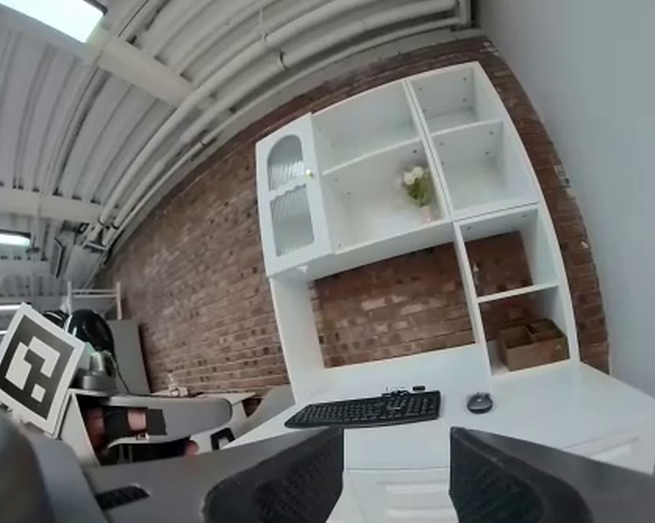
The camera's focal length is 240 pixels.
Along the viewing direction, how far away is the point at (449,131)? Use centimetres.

Its depth is about 71.8 cm.

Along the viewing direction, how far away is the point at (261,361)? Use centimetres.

Its depth is about 134.3 cm.

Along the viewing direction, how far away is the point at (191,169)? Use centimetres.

Its depth is about 210.2 cm.

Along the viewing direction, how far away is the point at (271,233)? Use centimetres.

Its depth is about 98.4 cm.

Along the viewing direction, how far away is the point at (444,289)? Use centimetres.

Its depth is about 91.1 cm.

